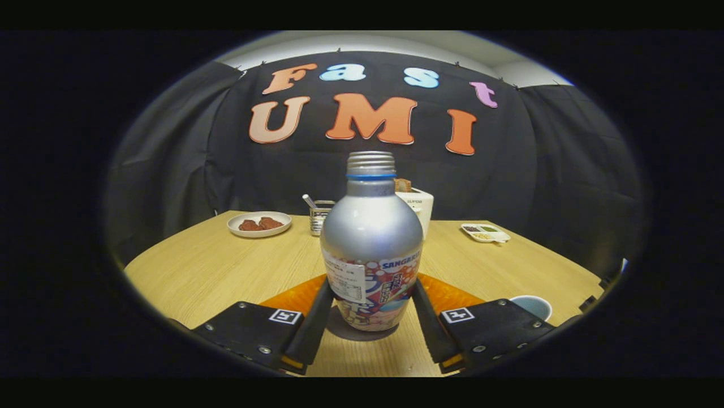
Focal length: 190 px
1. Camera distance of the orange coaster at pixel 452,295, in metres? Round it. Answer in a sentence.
The z-distance from the camera to the orange coaster at pixel 452,295 is 0.10 metres.
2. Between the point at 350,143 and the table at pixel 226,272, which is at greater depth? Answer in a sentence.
Measured from the camera, the farther of the point at 350,143 and the table at pixel 226,272 is the point at 350,143.
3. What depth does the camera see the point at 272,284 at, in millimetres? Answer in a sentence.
From where the picture was taken, the point at 272,284 is about 266 millimetres away.
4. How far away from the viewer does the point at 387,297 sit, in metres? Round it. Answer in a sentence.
The z-distance from the camera to the point at 387,297 is 0.10 metres.
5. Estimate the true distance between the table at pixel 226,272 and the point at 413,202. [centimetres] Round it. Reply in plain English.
Straight-line distance, the table at pixel 226,272 to the point at 413,202: 44 centimetres.
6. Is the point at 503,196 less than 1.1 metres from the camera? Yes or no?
yes
